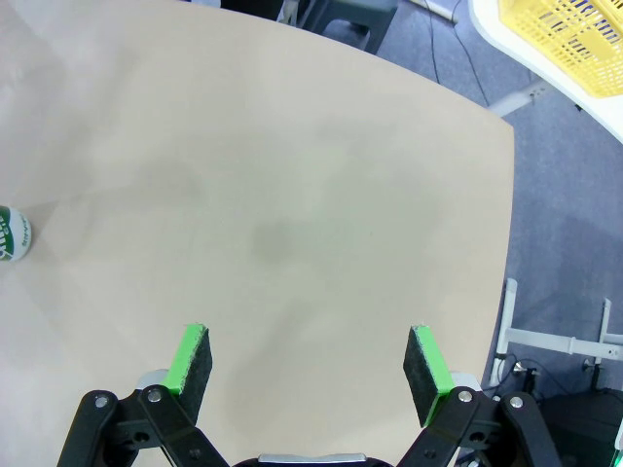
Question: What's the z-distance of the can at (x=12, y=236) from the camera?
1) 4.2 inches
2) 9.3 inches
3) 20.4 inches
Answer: 2)

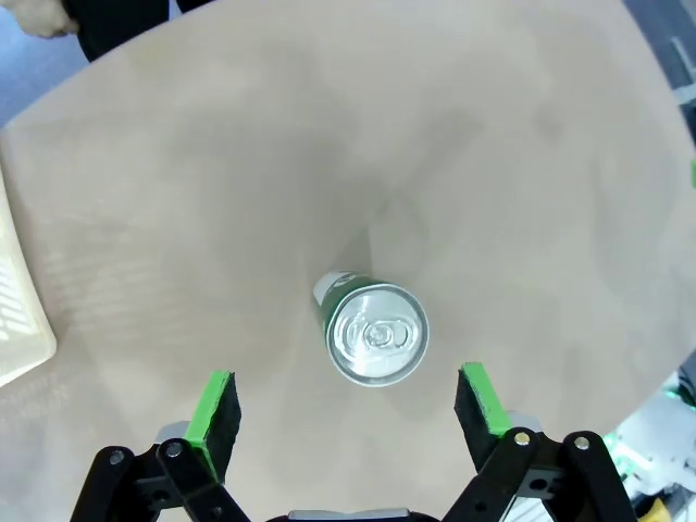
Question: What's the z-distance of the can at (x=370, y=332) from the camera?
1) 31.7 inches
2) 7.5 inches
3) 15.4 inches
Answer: 2)

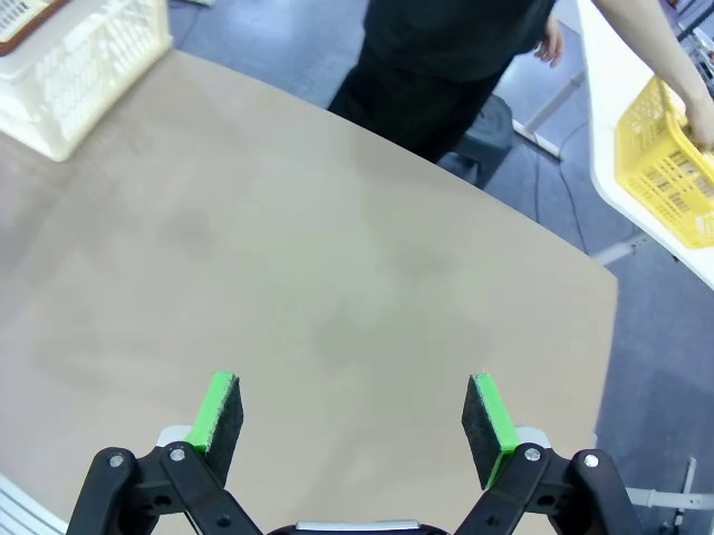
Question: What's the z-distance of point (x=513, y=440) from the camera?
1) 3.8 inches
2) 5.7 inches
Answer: 1)

